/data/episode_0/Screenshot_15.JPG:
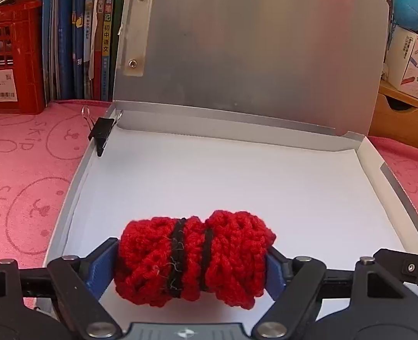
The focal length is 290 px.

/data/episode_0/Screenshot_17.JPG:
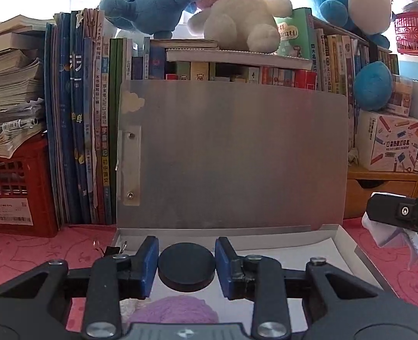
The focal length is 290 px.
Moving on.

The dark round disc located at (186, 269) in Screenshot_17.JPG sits 5.0 inches from the camera.
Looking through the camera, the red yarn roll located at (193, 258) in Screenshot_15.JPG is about 4.8 inches away.
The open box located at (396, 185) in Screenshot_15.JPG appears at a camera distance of 10.3 inches.
